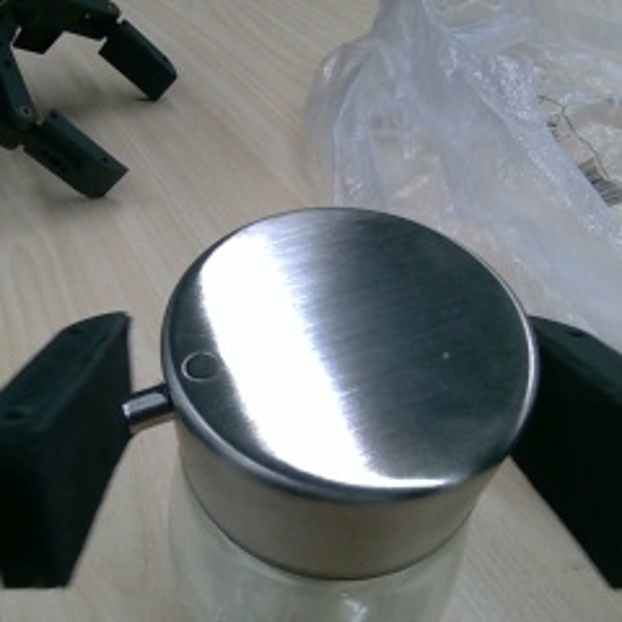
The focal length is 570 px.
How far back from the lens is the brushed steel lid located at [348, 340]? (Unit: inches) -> approximately 2.6 in
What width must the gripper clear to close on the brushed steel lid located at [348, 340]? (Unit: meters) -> approximately 0.040 m
